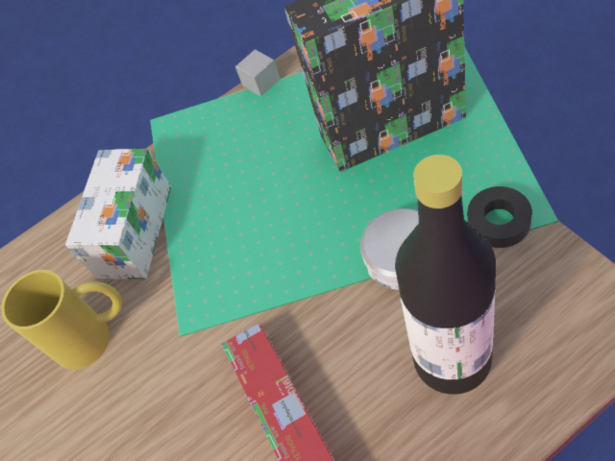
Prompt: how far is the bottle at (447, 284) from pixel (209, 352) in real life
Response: About 330 mm.

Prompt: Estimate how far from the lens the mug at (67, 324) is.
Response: About 709 mm.

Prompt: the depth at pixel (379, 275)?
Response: About 725 mm.

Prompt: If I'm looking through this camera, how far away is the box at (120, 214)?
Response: About 771 mm.

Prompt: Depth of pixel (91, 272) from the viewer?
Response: About 814 mm.

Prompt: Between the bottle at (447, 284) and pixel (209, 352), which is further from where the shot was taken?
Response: Pixel (209, 352).

